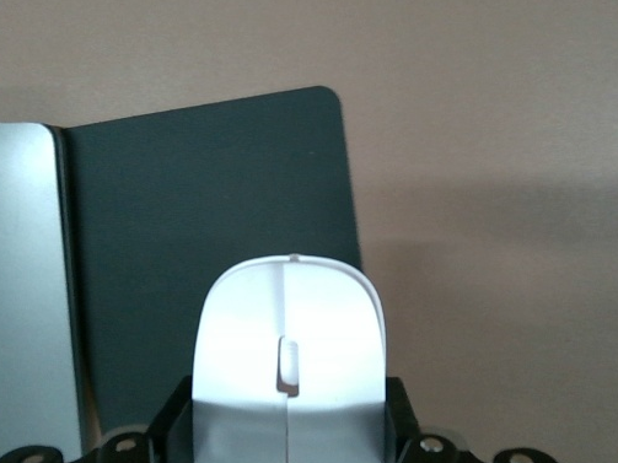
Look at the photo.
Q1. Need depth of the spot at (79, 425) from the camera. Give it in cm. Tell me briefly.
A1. From where the picture was taken, the spot at (79, 425) is about 26.6 cm away.

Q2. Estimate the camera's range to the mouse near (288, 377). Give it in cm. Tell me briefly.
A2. The mouse near (288, 377) appears at a camera distance of 13.2 cm.

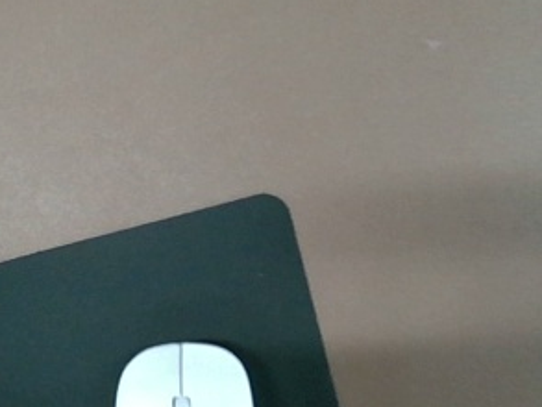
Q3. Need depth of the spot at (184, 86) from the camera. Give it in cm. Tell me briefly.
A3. From where the picture was taken, the spot at (184, 86) is about 30.2 cm away.

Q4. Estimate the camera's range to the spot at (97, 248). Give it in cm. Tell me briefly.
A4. The spot at (97, 248) appears at a camera distance of 30.0 cm.

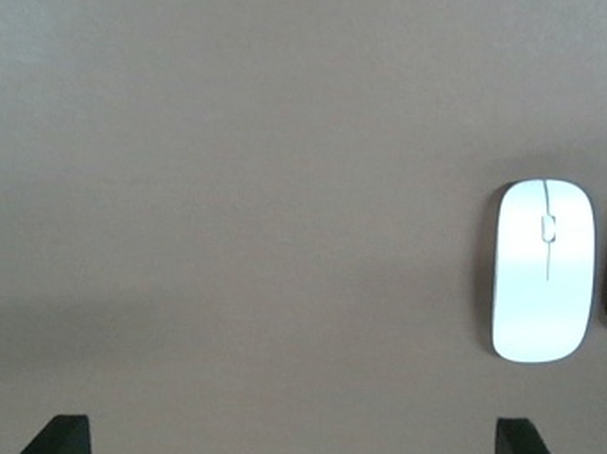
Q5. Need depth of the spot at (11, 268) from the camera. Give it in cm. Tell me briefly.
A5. From where the picture was taken, the spot at (11, 268) is about 41.7 cm away.

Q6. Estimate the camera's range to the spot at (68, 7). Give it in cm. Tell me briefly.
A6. The spot at (68, 7) appears at a camera distance of 38.8 cm.

